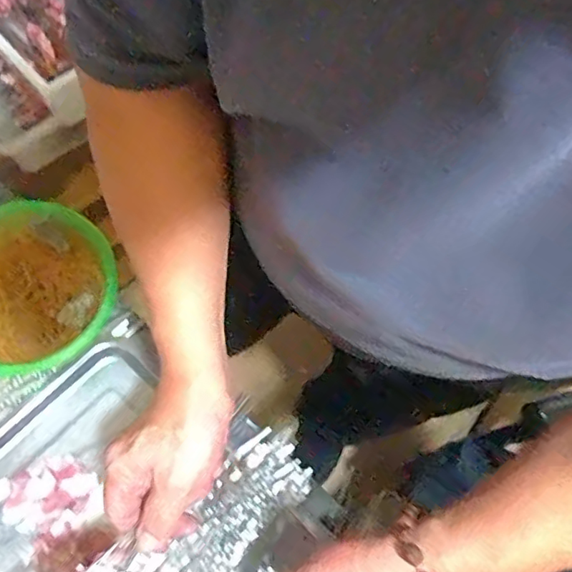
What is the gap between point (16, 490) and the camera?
0.490 m

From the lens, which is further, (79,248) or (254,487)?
(79,248)

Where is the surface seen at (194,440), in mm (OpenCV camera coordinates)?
(-62, 104, 362)

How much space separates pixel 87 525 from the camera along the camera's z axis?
478 millimetres

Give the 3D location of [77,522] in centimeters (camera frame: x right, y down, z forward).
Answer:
(-18.9, 21.5, 47.7)

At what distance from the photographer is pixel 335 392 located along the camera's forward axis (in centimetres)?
54.0

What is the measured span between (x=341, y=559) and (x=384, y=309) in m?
0.167

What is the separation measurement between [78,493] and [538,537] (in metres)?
0.374

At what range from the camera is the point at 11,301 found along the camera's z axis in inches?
20.68

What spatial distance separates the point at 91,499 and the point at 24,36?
60.2 centimetres

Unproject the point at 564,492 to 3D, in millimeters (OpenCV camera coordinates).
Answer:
(154, 116, 321)

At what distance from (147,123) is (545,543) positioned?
0.350m

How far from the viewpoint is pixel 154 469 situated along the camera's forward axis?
355mm

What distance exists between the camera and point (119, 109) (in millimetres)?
360

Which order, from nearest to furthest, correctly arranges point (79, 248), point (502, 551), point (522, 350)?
point (522, 350)
point (502, 551)
point (79, 248)

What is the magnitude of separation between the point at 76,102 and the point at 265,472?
19.90 inches

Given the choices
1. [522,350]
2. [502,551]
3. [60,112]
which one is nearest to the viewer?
[522,350]

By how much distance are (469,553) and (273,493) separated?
8.36 inches

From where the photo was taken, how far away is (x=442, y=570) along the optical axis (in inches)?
13.12

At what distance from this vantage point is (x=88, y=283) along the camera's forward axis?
21.43 inches

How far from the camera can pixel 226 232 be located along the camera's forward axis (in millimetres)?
400

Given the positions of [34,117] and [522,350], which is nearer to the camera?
[522,350]
